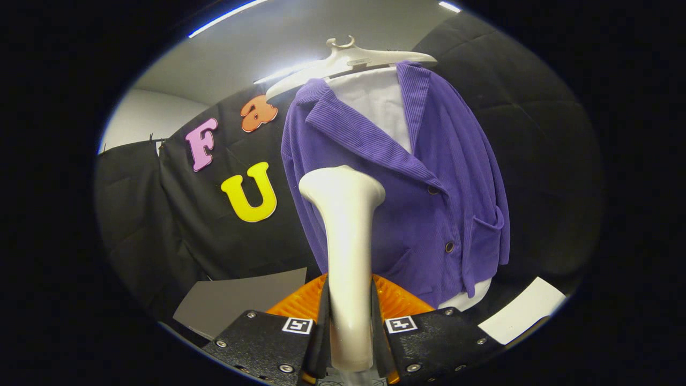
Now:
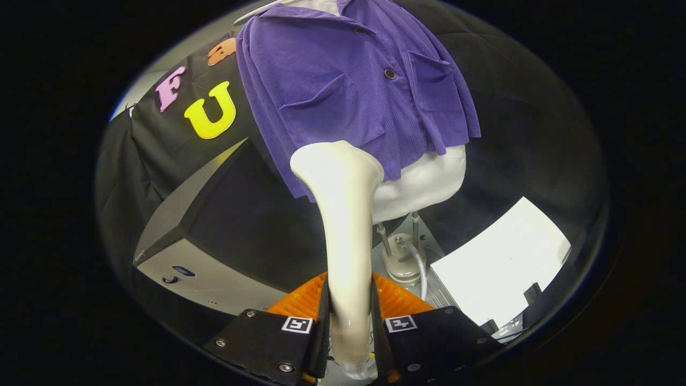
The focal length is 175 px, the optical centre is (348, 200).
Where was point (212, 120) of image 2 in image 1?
[252, 204]
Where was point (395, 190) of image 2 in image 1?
hidden
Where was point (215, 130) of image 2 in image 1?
[255, 215]
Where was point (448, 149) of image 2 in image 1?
[476, 284]
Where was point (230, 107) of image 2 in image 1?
[270, 195]
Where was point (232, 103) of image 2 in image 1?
[273, 190]
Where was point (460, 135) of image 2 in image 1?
[489, 272]
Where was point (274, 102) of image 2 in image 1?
hidden
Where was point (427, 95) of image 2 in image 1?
[474, 254]
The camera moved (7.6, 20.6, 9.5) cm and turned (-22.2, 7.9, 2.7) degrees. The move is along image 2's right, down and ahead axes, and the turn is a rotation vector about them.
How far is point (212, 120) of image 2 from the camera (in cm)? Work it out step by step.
In image 1: (252, 204)
Lens distortion: too large to triangulate
Estimated depth: about 56.8 cm
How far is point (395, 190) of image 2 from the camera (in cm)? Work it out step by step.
In image 1: hidden, so can't triangulate
Estimated depth: about 34.2 cm
